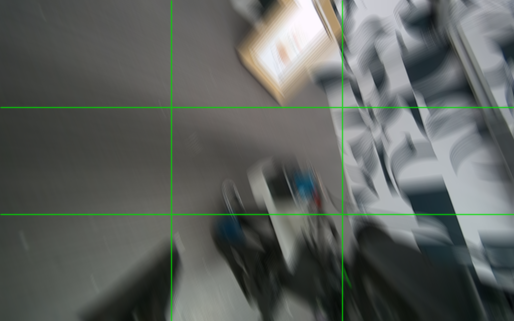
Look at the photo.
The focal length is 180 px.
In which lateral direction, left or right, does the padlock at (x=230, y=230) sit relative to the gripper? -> left
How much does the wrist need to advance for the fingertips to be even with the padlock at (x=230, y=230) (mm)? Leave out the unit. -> 118
